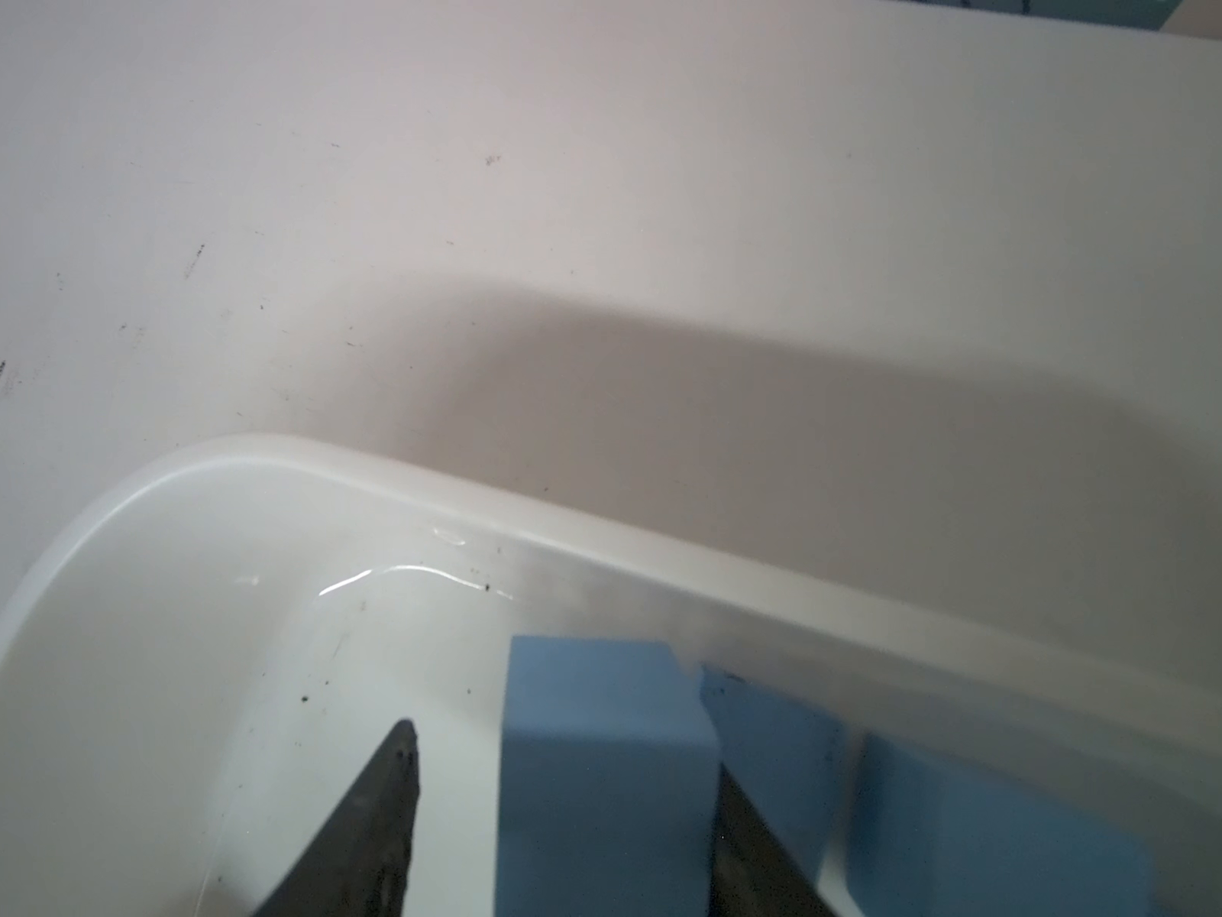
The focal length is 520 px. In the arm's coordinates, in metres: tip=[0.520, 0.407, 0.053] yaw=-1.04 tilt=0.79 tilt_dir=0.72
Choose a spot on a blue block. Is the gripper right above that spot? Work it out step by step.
Blue block: at (606, 755)
Going straight down, the gripper lands at: (545, 746)
Gap right in the image ~ 0.013 m
Gap up in the image ~ 0.005 m
Image right, in the arm's axes = (cos(yaw), sin(yaw)) = (cos(-1.04), sin(-1.04)) = (0.506, -0.862)
Image up, in the arm's axes = (-sin(yaw), cos(yaw)) = (0.862, 0.506)
Move = gap right * image right + gap up * image up = 0.013 * (0.506, -0.862) + 0.005 * (0.862, 0.506) = (0.011, -0.009) m
Target = tip + move = (0.520, 0.407) + (0.011, -0.009) = (0.531, 0.398) m
Length of the move = sqrt(0.011**2 + (-0.009)**2) = 0.014 m
Lined up (within 0.02 m)? 0.014 < 0.02, so yes
